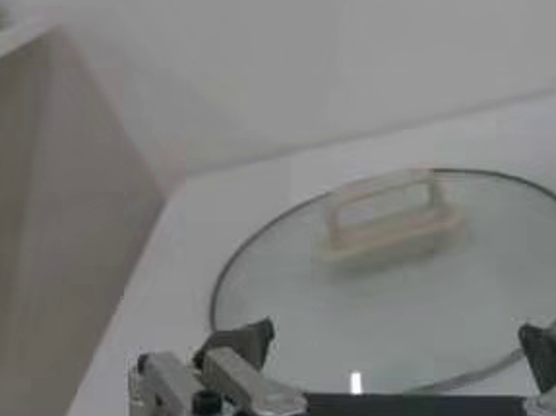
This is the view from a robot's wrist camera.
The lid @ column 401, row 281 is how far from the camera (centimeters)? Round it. Approximately 45 cm
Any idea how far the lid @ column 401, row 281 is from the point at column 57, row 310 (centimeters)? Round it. Approximately 54 cm
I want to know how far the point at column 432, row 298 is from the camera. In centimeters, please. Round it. Approximately 42 cm
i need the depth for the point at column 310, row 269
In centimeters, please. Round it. Approximately 49 cm
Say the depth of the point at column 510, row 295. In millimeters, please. Approximately 401 mm
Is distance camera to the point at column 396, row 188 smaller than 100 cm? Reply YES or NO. YES
